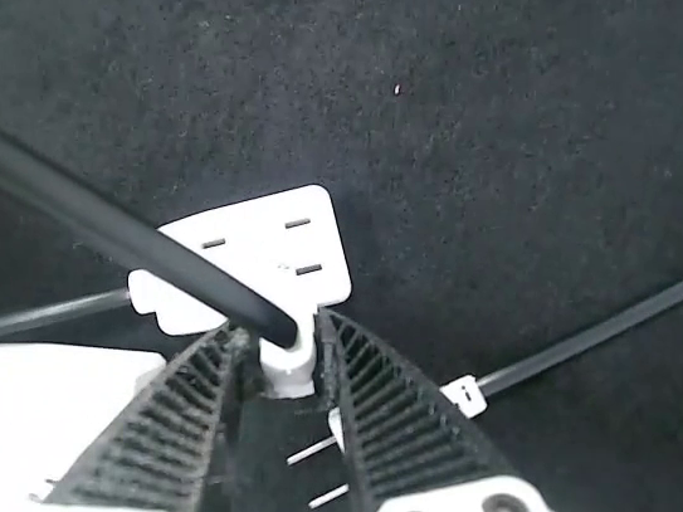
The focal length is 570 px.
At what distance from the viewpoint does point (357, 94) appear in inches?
6.43

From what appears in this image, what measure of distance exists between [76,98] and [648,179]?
0.537 ft

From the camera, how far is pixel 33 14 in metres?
0.168

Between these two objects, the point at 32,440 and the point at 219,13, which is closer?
the point at 32,440

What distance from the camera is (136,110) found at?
0.541ft

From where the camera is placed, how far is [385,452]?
90mm

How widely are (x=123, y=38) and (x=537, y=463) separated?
16.7 cm

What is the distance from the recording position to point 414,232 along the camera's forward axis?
16.0cm

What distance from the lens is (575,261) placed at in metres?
0.158

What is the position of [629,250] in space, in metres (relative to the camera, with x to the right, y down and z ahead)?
(0.078, -0.001, 0.158)

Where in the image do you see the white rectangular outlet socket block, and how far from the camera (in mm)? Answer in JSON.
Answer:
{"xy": [262, 261], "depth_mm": 136}

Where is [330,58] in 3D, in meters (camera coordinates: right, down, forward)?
(-0.003, -0.057, 0.164)

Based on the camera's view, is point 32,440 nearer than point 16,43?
Yes

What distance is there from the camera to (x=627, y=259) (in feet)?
0.518

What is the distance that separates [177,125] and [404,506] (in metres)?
0.126

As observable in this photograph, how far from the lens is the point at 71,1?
0.168m

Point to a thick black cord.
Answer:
[84,200]

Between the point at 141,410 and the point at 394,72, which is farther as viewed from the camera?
the point at 394,72
